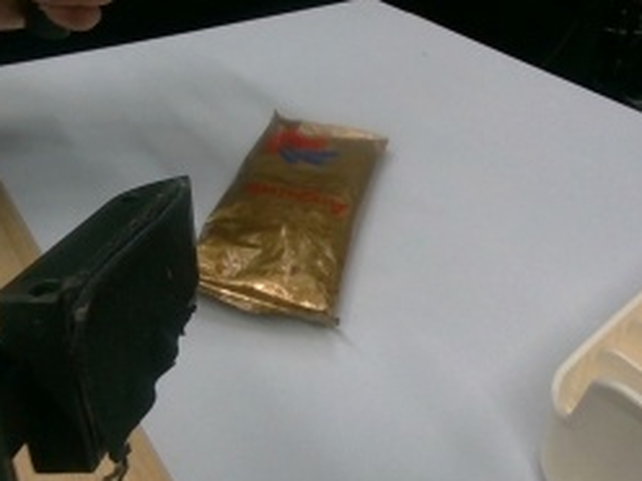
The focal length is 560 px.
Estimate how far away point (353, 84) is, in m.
0.547
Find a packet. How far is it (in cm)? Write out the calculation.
Location: (293, 215)
Endpoints: (223, 198), (353, 234)
Size in the image = sqrt((353 - 223)^2 + (234 - 198)^2) = 135 px
Physical size ≈ 8.3 cm
Depth = focal length * physical size / size in the image = 560 * 8.3 / 135 = 34.4 cm
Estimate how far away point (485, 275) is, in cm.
34.1
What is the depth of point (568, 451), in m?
0.207
